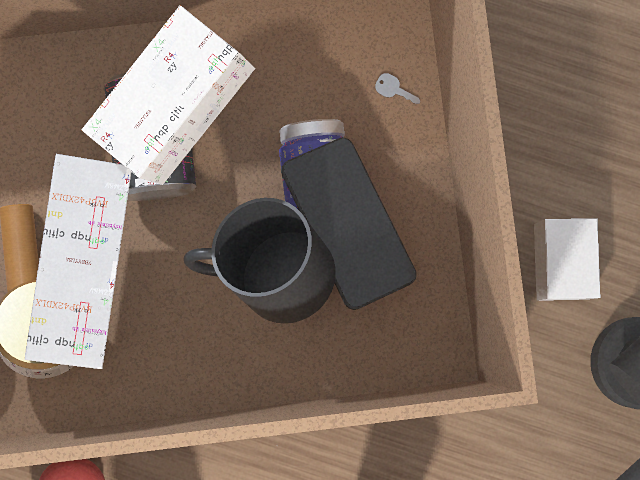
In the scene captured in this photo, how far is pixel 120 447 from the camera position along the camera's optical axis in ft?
2.92

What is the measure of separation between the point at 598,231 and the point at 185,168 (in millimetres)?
401

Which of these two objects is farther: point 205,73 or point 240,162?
point 240,162

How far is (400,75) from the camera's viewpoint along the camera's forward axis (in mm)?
1139

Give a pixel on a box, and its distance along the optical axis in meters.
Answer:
[567,259], 1.080 meters

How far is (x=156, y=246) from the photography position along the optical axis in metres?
1.12

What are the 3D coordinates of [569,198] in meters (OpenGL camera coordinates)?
(0.241, 0.040, -1.136)

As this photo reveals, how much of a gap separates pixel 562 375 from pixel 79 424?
460 millimetres

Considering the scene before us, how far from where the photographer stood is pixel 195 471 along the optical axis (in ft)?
3.63

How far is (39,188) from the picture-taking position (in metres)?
1.12

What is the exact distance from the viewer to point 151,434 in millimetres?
915

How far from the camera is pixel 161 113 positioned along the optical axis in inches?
36.24

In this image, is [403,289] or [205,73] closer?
[205,73]

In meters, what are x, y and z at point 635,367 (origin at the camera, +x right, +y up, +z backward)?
(0.269, -0.109, -1.004)

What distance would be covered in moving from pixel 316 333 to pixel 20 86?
370 millimetres

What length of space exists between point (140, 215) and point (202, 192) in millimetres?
63

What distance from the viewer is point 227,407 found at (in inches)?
43.66

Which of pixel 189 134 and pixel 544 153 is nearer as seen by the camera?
pixel 189 134
